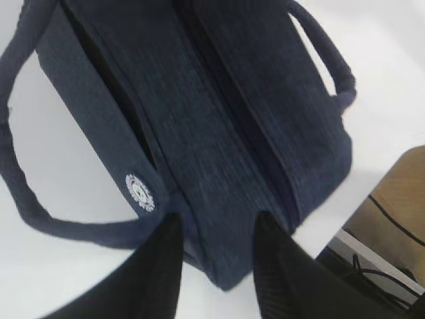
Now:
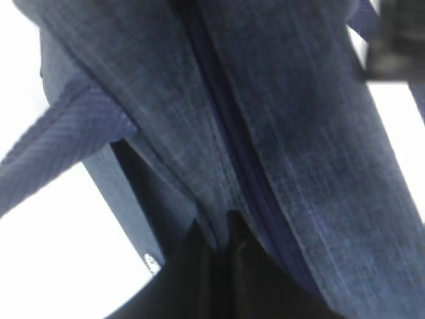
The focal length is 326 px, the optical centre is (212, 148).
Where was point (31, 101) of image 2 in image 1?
[33, 73]
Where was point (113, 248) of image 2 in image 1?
[95, 199]
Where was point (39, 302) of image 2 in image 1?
[29, 243]
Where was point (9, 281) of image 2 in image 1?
[5, 223]
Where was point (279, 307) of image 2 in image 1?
on the gripper
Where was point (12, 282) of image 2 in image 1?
[8, 224]
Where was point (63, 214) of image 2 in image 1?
[54, 168]
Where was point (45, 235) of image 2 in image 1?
[38, 185]
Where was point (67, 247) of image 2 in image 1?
[56, 196]
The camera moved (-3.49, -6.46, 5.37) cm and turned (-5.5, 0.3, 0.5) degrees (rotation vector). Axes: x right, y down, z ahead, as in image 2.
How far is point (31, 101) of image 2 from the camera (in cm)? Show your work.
In image 1: (33, 73)
Lens distortion: small
With the camera's turn undone = (33, 73) rotated by (5.5, -0.3, -0.5) degrees = (25, 41)
Shift in y = 41 - 101 = -60 px
Pixels from centre = 41 - 148 = -107 px
Depth = (focal length · move down - pixels from centre · move ahead) / shift = (326 · (-6.46) - (-107) · 5.37) / (-60) = (-2105.96 - (-574.59)) / (-60) = -1531.37 / (-60) = 25.5 cm
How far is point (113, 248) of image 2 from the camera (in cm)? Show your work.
In image 1: (95, 199)
Lens distortion: small
With the camera's turn undone = (95, 199) rotated by (5.5, -0.3, -0.5) degrees = (95, 168)
Shift in y = 168 - 248 = -80 px
Pixels from centre = 168 - 148 = 20 px
Depth = (focal length · move down - pixels from centre · move ahead) / shift = (326 · (-6.46) - 20 · 5.37) / (-80) = (-2105.96 - 107.4) / (-80) = -2213.36 / (-80) = 27.7 cm
